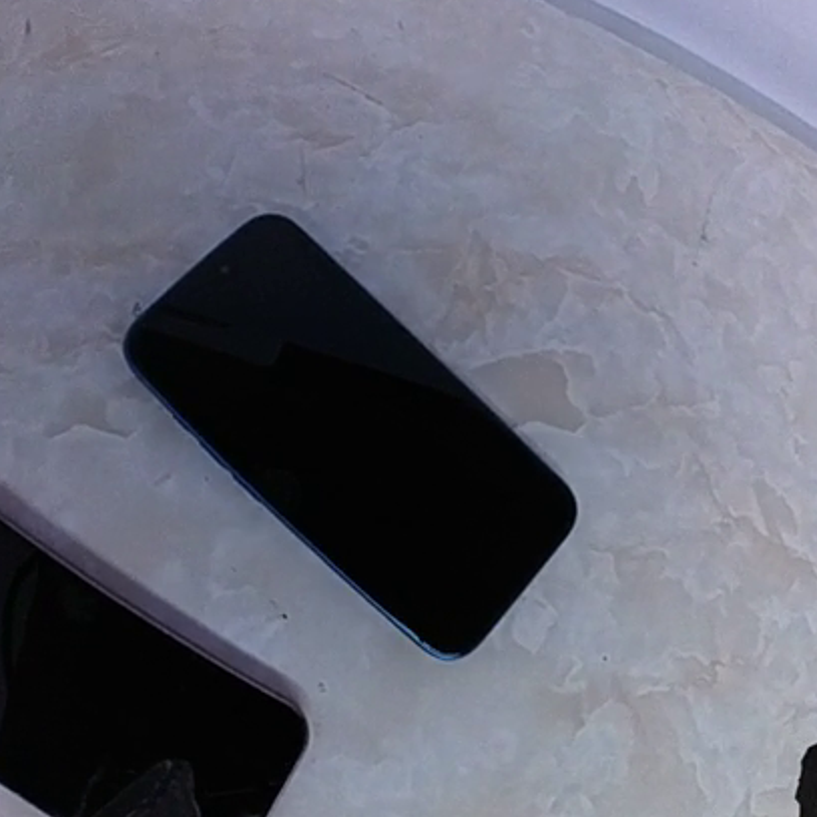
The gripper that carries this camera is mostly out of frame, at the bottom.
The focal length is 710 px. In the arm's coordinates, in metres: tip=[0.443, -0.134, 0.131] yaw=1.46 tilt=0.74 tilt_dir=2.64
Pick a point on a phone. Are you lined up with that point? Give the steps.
Phone: pixel (267, 350)
Going straight down, the gripper lands at: (366, 703)
Error right in the image: about -0.033 m
Error up in the image: about 0.107 m
Image right, in the arm's axes = (cos(yaw), sin(yaw)) = (cos(1.46), sin(1.46)) = (0.111, 0.994)
Image up, in the arm's axes = (-sin(yaw), cos(yaw)) = (-0.994, 0.111)
Move = error right * image right + error up * image up = -0.033 * (0.111, 0.994) + 0.107 * (-0.994, 0.111) = (-0.110, -0.021) m
Goal = tip + move = (0.443, -0.134) + (-0.110, -0.021) = (0.333, -0.155) m
Distance to move = sqrt((-0.110)^2 + (-0.021)^2) = 0.112 m
Lined up (within 0.02 m)? 0.112 >= 0.02, so no
